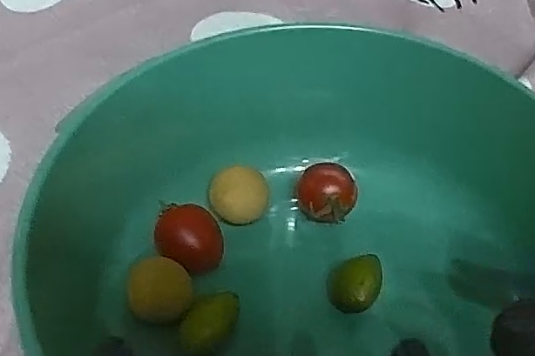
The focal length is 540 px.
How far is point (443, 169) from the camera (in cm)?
24.4
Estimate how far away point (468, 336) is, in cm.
21.1
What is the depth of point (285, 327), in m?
0.22
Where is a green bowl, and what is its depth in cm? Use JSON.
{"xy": [472, 174], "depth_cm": 23.4}
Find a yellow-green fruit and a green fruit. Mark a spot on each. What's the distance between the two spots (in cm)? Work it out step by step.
Yellow-green fruit: pixel (158, 284), depth ≈ 20.5 cm
Green fruit: pixel (355, 284), depth ≈ 21.1 cm
Offset in the image plane ≈ 7.8 cm
Depth offset = 21.1 - 20.5 = 0.6 cm
Straight-line distance = √(offset in the image plane² + depth offset²) = √(7.8² + 0.6²) = 7.8 cm
